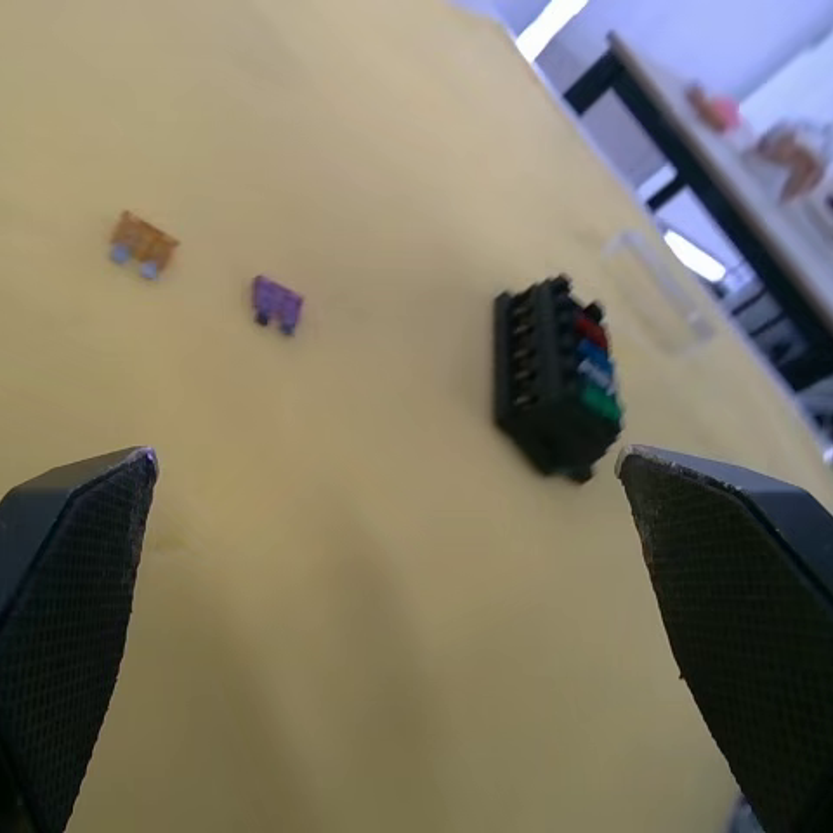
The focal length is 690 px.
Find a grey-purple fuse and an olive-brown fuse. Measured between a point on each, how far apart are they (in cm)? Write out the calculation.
Grey-purple fuse: pixel (275, 304), depth ≈ 22.7 cm
Olive-brown fuse: pixel (144, 245), depth ≈ 20.8 cm
Difference across the image ≈ 4.1 cm
Depth difference = 22.7 - 20.8 = 1.9 cm
Straight-line distance = √(difference across the image² + depth difference²) = √(4.1² + 1.9²) = 4.5 cm
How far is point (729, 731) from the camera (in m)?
0.076
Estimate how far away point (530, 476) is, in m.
0.272
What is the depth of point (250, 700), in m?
0.142
